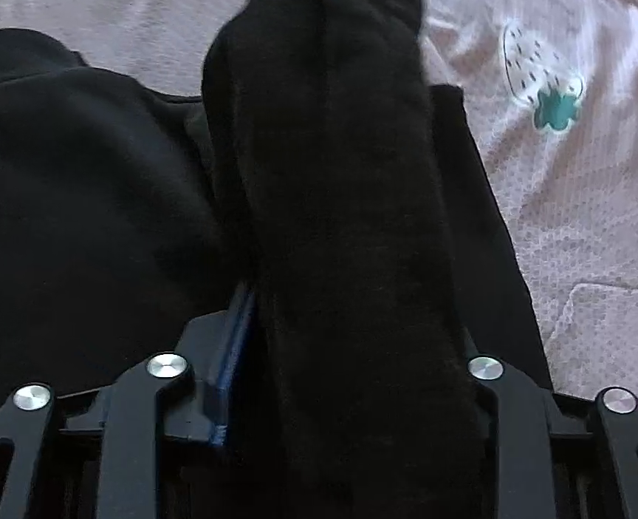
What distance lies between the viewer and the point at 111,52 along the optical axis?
0.192 metres

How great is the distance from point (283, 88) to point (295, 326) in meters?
0.049

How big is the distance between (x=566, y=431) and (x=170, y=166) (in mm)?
122

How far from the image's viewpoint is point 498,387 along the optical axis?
0.077 meters

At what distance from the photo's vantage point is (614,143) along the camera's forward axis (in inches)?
8.45

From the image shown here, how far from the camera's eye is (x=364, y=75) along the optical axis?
9.3 cm

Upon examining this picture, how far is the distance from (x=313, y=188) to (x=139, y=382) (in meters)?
0.051

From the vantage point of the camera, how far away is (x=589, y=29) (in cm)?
23.8

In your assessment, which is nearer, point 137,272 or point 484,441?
point 484,441

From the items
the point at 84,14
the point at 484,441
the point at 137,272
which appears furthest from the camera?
the point at 84,14

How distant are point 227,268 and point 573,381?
15.6 cm

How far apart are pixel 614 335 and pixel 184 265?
19.3 centimetres

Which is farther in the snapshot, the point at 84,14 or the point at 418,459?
the point at 84,14

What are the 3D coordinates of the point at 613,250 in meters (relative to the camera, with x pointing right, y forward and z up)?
(0.150, 0.199, -0.002)

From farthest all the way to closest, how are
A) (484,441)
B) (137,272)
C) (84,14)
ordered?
(84,14) > (137,272) > (484,441)

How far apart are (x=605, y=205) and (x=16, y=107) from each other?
26.7 cm

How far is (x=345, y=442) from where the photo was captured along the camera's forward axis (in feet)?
0.251

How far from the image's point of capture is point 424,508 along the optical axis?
7.1cm

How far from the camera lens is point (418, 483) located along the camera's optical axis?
0.236ft

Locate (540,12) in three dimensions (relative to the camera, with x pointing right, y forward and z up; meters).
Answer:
(0.145, 0.235, 0.153)

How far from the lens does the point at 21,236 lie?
0.368 ft

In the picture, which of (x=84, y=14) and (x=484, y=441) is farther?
(x=84, y=14)

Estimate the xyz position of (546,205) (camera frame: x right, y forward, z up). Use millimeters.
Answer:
(109, 199, 22)
